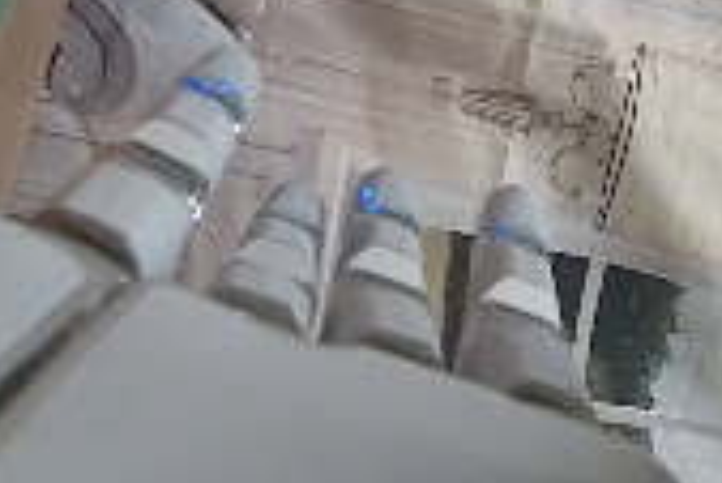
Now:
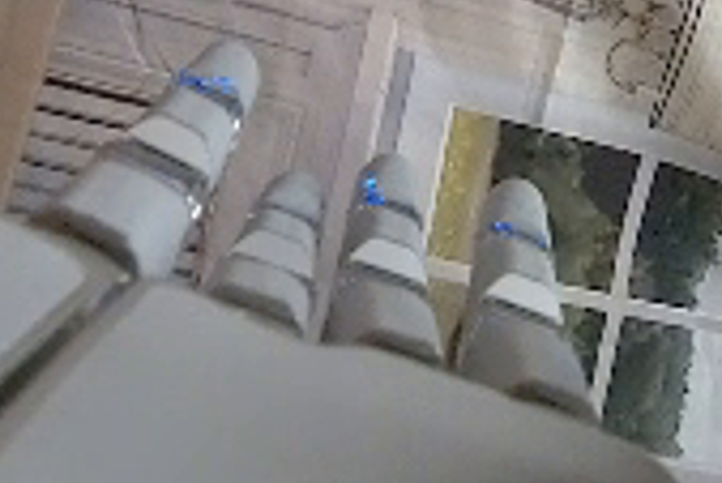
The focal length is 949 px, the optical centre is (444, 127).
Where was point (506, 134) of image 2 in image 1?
[456, 245]
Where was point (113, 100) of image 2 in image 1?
hidden
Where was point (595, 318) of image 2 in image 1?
hidden
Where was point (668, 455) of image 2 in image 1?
out of view
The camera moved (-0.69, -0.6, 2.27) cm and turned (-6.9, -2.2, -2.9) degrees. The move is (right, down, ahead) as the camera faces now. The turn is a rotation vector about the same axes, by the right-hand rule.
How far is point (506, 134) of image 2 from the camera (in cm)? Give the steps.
Same point in image 1: (456, 245)
Lens distortion: small, but non-square pixels can throw off triangulation
Depth by eye ~ 54.7 cm
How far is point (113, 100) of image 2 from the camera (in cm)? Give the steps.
Same point in image 1: hidden, so can't triangulate
Depth by eye ~ 49.8 cm
